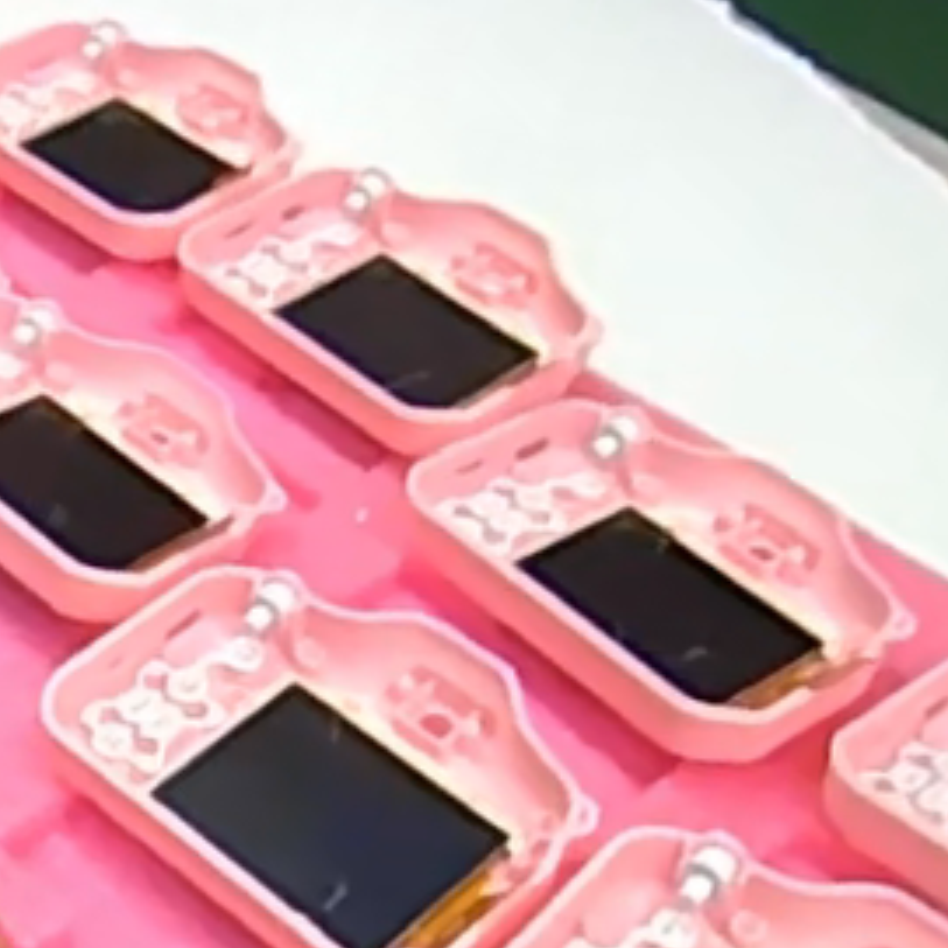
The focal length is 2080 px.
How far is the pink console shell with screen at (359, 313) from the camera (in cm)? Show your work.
Edges: (258, 193), (546, 398)
Actual size ≈ 7.3 cm
Apparent size = sqrt((546 - 258)^2 + (398 - 193)^2) = 354 px
Depth = focal length * actual size / apparent size = 2080 * 7.3 / 354 = 42.9 cm
